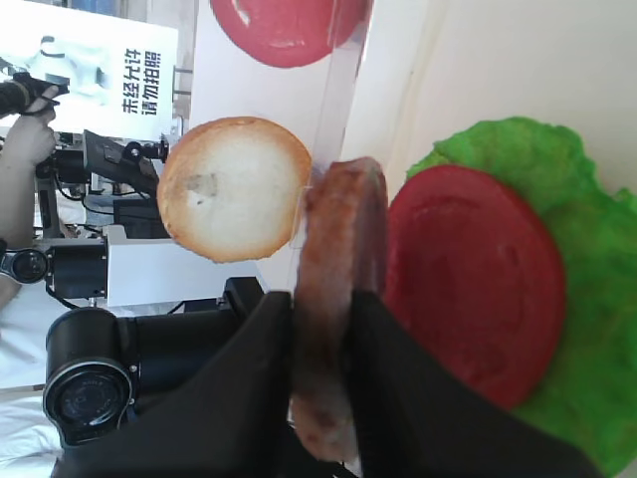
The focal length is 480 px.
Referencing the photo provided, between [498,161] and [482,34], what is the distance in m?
0.063

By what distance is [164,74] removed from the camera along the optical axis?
2.723 m

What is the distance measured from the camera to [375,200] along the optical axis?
13.7 cm

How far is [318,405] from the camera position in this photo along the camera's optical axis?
0.114 m

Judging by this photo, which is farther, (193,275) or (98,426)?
(193,275)

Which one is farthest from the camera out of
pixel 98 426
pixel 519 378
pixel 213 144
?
pixel 98 426

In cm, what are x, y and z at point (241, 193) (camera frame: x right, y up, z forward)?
(-4.8, 1.8, 29.4)

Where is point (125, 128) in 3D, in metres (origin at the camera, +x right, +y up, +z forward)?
(-1.113, 0.537, 2.784)

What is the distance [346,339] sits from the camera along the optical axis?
11.1 cm

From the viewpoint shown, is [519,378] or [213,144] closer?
[519,378]

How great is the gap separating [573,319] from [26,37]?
2857mm

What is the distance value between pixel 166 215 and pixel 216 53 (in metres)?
0.331

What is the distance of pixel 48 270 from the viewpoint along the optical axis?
0.882 meters

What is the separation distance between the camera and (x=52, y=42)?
2434 mm

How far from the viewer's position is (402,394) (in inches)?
2.89

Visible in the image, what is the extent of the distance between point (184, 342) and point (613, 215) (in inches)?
14.77

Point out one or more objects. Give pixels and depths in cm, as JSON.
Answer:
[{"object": "tomato slice", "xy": [469, 278], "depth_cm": 15.9}, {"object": "patty", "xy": [332, 299], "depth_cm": 11.1}]

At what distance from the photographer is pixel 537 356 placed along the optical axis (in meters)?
0.136
